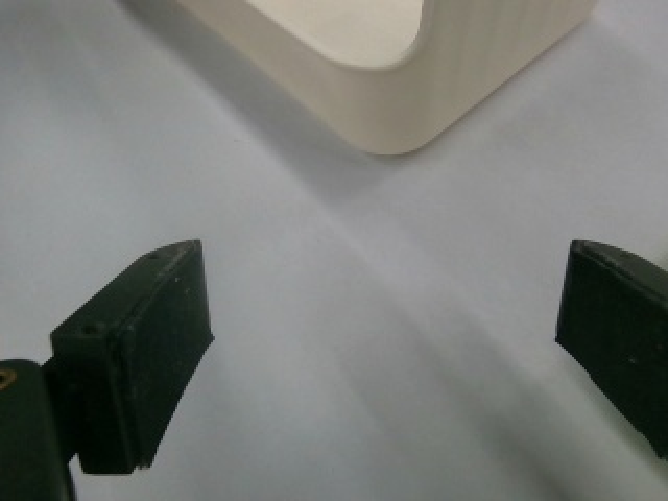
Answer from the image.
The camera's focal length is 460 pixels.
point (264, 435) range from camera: 0.13 metres
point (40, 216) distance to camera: 0.18 metres
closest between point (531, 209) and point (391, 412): Point (391, 412)
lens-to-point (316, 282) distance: 0.15 metres
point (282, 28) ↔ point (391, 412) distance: 0.12 metres
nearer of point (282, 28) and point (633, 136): Point (282, 28)
